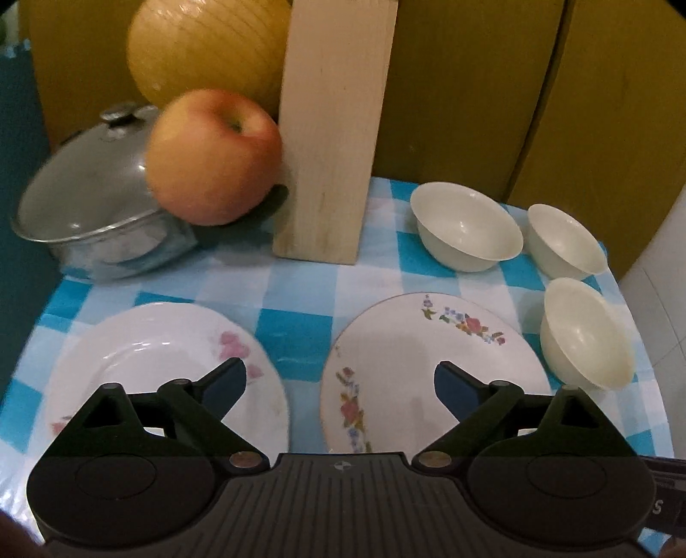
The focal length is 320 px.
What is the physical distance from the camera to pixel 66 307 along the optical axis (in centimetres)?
20.6

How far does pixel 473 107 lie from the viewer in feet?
0.991

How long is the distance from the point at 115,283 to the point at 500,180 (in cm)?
45.1

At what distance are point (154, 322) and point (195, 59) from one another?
0.187 m

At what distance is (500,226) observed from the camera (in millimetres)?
292

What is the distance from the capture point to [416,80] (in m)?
0.287

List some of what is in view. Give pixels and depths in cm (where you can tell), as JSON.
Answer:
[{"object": "apple", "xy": [210, 159], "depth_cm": 13.3}, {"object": "melon", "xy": [201, 43], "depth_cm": 15.1}, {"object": "pot", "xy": [94, 206]}, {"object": "block", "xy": [334, 128], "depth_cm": 20.3}]

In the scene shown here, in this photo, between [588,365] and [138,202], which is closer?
[138,202]

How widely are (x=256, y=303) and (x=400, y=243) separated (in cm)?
14.7

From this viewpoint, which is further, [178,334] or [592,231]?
[592,231]

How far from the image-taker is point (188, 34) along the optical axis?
14.3 cm

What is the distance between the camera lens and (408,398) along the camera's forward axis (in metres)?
0.203

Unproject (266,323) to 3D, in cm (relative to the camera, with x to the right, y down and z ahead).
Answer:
(-5.5, 2.3, 22.9)

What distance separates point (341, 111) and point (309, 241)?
106 millimetres

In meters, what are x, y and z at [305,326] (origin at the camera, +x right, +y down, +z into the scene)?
(-0.026, 0.025, 0.231)

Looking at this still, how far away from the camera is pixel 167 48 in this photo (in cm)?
14.7

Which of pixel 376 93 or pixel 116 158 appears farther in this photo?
pixel 116 158

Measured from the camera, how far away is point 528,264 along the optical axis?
0.311 m
